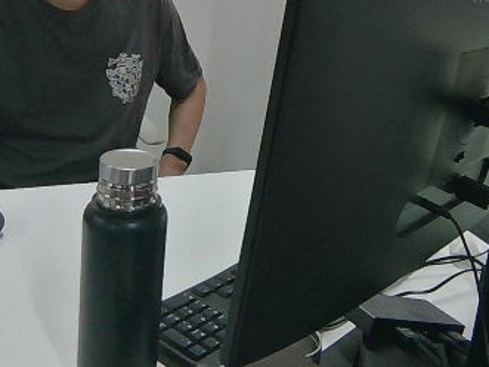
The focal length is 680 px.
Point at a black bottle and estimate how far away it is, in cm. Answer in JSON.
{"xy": [124, 218], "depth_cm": 55.7}
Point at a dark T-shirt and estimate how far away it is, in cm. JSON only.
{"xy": [49, 85], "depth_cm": 117.6}
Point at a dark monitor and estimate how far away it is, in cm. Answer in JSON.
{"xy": [417, 18], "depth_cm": 49.2}
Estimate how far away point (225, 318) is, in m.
0.72
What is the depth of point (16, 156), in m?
1.21
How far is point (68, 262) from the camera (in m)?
0.82
